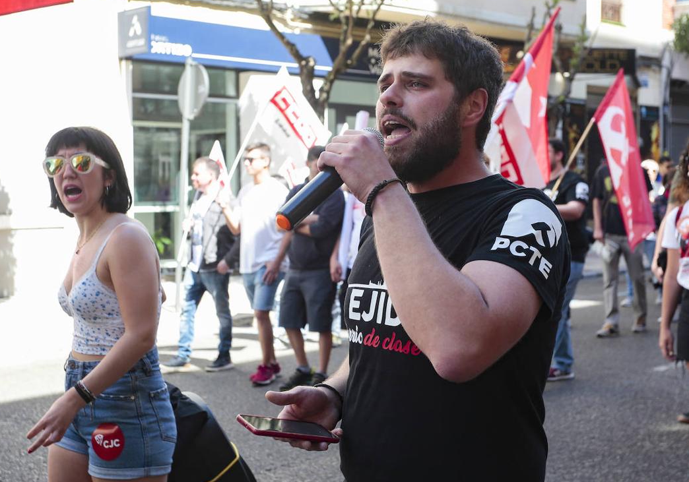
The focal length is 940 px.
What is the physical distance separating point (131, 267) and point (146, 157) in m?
12.7

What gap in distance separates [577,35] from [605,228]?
11845mm

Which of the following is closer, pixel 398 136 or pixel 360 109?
pixel 398 136

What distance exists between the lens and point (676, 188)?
544cm

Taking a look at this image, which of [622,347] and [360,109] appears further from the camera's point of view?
[360,109]

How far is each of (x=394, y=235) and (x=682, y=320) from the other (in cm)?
380

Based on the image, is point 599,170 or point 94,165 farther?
point 599,170

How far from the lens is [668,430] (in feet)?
21.1

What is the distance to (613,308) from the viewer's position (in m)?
10.5

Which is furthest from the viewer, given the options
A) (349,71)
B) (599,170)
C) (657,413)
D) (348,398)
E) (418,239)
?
(349,71)

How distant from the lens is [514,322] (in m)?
1.80

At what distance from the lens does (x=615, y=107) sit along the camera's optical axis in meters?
9.47

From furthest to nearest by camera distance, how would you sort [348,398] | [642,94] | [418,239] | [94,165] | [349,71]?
[642,94]
[349,71]
[94,165]
[348,398]
[418,239]

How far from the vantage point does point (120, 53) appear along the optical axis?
14.6 meters

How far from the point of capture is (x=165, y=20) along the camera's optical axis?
595 inches

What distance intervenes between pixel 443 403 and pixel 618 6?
2565cm

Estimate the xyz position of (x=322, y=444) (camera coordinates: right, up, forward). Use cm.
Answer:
(-5, -48, 219)

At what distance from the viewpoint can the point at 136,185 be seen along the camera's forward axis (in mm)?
15362

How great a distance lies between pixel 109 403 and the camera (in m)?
3.02

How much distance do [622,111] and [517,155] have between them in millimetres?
2176

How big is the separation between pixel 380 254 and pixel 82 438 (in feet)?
5.26

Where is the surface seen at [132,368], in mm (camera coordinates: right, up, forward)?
(-695, -421, 3095)

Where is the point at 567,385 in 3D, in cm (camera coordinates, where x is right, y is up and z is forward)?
(186, -121, 782)
